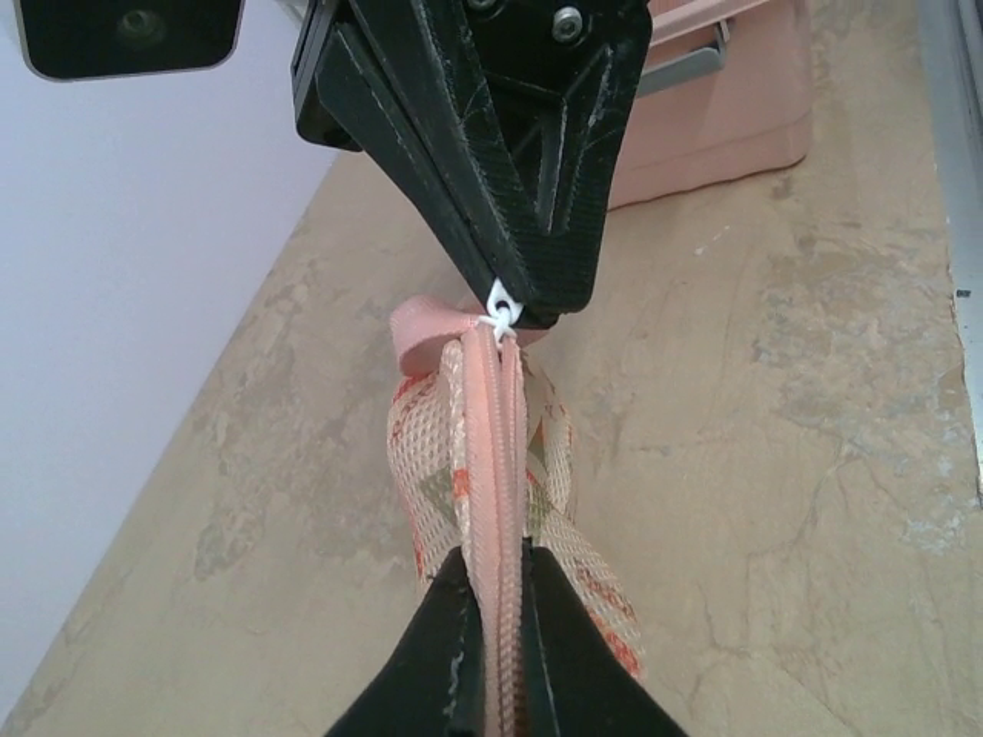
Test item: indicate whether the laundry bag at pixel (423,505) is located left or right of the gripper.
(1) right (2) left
(2) left
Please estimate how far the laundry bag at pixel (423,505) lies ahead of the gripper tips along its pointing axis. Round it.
2 centimeters
